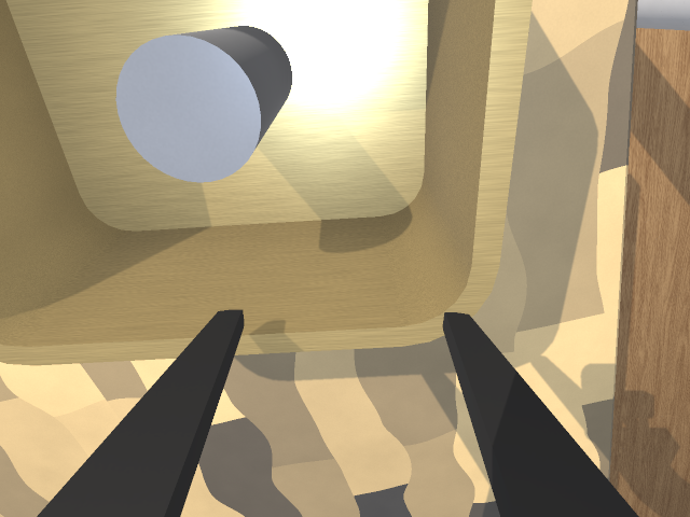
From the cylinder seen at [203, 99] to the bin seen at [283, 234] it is 0.09 m.
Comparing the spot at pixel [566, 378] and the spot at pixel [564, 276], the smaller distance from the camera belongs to the spot at pixel [564, 276].
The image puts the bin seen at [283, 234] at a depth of 0.19 m.
